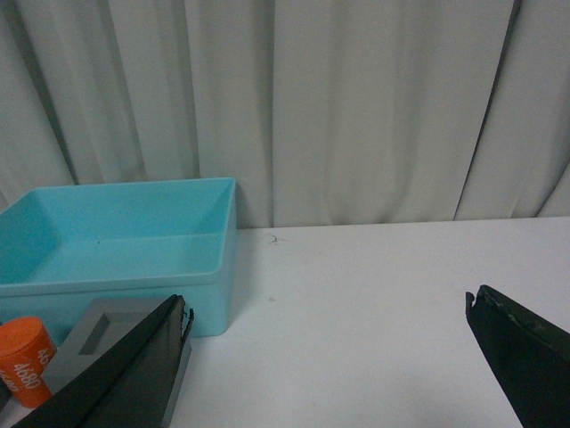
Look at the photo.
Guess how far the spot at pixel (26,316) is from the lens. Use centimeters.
It's roughly 34.3 cm from the lens.
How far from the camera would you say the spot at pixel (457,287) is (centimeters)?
About 48.6 cm from the camera.
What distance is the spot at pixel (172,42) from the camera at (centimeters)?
It's about 45.7 cm away.
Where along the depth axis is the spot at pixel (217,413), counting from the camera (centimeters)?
Looks like 33.9 cm.
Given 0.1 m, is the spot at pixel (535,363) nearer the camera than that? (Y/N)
Y
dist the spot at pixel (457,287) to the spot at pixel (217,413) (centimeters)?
About 34.8 cm, straight-line.
